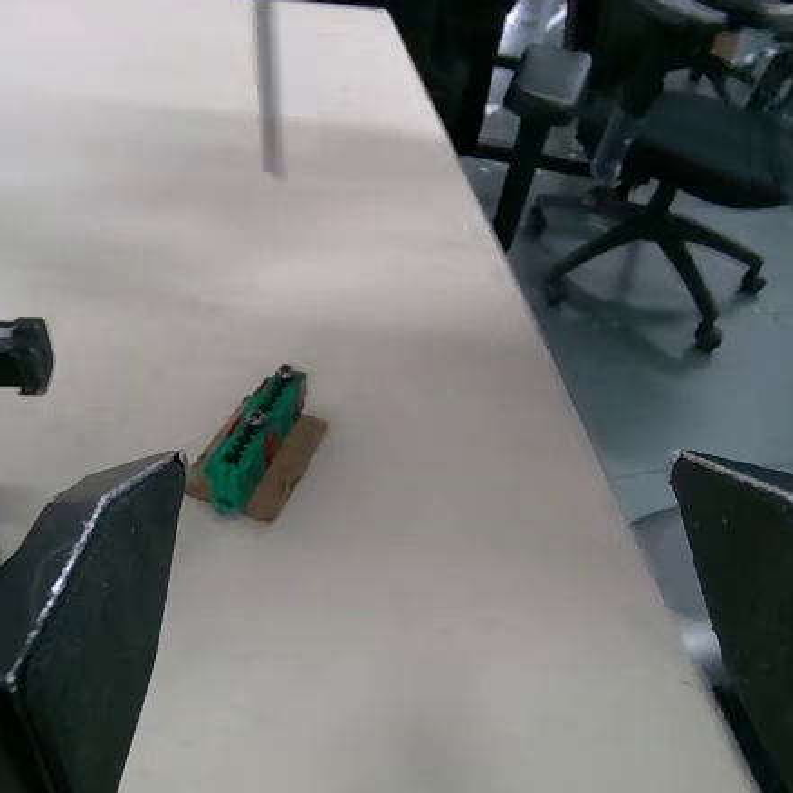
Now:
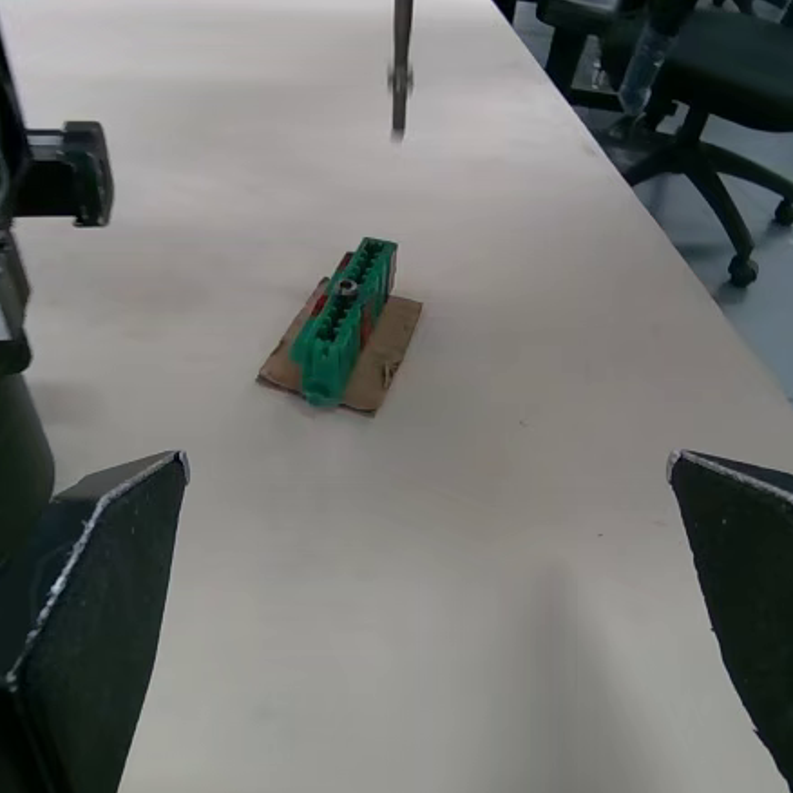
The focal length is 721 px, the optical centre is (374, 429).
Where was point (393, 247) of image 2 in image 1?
[303, 376]
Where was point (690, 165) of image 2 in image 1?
[660, 234]
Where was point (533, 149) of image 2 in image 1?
[449, 272]
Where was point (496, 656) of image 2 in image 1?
[339, 735]
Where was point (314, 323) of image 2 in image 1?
[225, 444]
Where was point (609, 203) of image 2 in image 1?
[506, 328]
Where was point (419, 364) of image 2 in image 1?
[316, 478]
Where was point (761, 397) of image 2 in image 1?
[600, 515]
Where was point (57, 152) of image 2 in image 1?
[6, 346]
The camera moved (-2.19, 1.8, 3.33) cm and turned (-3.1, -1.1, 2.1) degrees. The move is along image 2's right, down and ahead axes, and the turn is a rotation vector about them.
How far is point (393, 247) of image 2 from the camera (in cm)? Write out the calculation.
Same point in image 1: (303, 376)
Lens distortion: small
Corrected for the turn = (303, 376) rotated by (3.1, 1.1, -2.1) degrees = (314, 339)
Parallax in y = 339 - 247 = 92 px
Pixels from centre = 339 - 429 = -90 px
Depth = (focal length · move down - pixels from centre · move ahead) / parallax = (721 · 1.8 - (-90) · 3.33) / 92 = (1297.8 - (-299.7)) / 92 = 1597.5 / 92 = 17.4 cm
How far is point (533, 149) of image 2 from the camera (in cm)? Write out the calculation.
Same point in image 1: (449, 272)
Lens distortion: small
Corrected for the turn = (449, 272) rotated by (3.1, 1.1, -2.1) degrees = (458, 227)
Parallax in y = 227 - 149 = 78 px
Pixels from centre = 227 - 429 = -202 px
Depth = (focal length · move down - pixels from centre · move ahead) / parallax = (721 · 1.8 - (-202) · 3.33) / 78 = (1297.8 - (-672.66)) / 78 = 1970.46 / 78 = 25.3 cm
